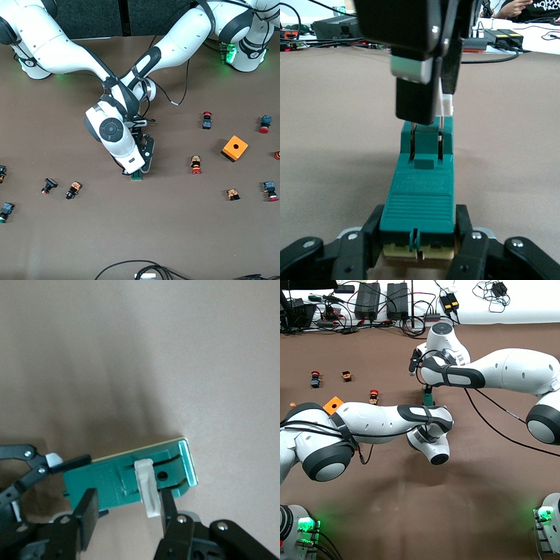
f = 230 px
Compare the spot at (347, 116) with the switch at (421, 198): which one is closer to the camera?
The switch at (421, 198)

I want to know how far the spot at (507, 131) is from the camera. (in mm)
~258 millimetres

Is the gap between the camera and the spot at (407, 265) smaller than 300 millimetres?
Yes

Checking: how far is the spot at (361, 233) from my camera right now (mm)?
~120 millimetres

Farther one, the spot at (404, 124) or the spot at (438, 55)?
The spot at (404, 124)

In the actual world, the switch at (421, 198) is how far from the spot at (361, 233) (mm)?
~40 millimetres

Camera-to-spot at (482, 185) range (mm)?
~190 millimetres

